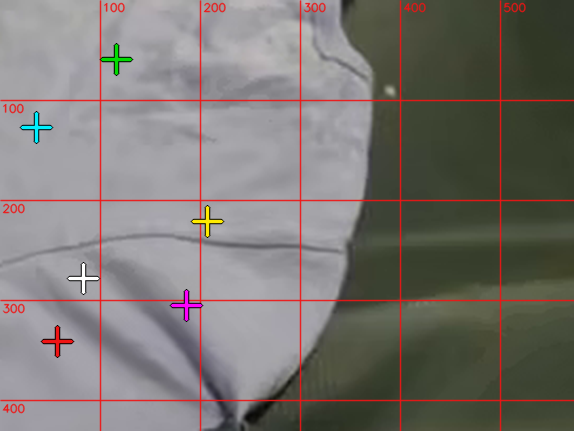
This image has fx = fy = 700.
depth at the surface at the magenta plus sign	26 cm.
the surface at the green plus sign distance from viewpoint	37 cm.
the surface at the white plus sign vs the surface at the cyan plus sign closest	The surface at the white plus sign.
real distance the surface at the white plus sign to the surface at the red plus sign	3 cm.
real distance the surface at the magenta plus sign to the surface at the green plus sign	17 cm.
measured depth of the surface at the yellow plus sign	30 cm.
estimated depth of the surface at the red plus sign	26 cm.
